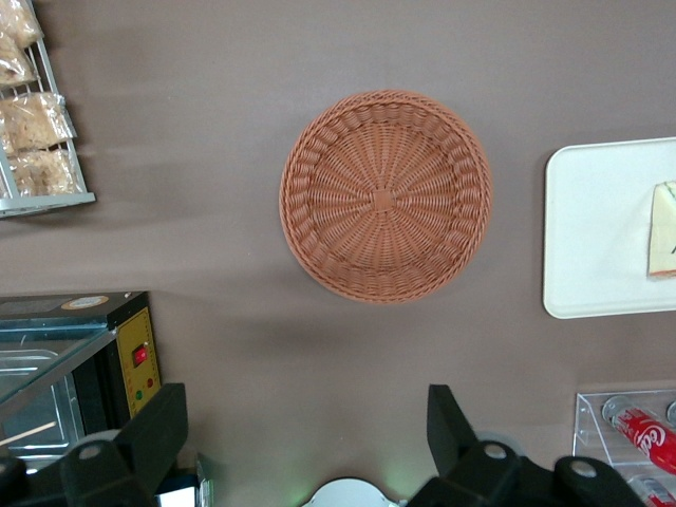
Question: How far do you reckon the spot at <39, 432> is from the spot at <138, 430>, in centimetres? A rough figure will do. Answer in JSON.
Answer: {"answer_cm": 64}

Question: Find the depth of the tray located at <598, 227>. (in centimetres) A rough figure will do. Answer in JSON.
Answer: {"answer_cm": 62}

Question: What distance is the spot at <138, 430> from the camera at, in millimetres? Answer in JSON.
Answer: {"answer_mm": 115}

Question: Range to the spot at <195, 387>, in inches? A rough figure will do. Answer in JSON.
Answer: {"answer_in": 27}

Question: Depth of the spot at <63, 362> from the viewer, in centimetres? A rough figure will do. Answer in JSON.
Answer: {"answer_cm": 45}

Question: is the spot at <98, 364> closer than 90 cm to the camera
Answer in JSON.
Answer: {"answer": true}

